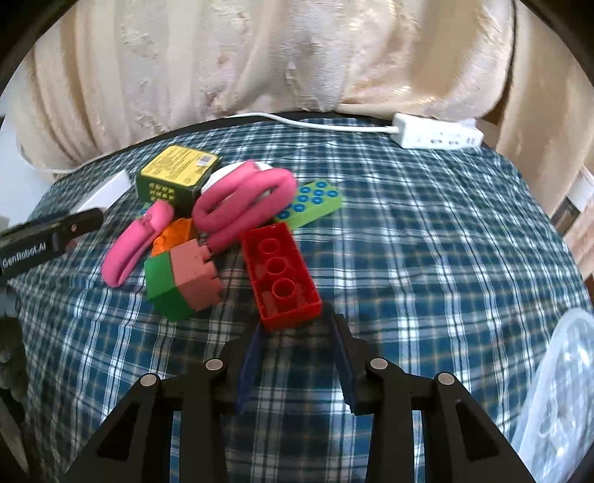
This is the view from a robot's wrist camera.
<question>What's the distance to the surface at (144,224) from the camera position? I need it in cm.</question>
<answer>13.0</answer>
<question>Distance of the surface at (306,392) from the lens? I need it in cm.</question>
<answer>10.7</answer>
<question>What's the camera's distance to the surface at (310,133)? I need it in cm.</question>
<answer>28.6</answer>
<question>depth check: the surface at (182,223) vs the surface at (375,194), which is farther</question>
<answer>surface at (375,194)</answer>
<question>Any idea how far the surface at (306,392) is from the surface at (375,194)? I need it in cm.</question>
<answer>17.4</answer>
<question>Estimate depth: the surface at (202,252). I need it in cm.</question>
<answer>13.0</answer>
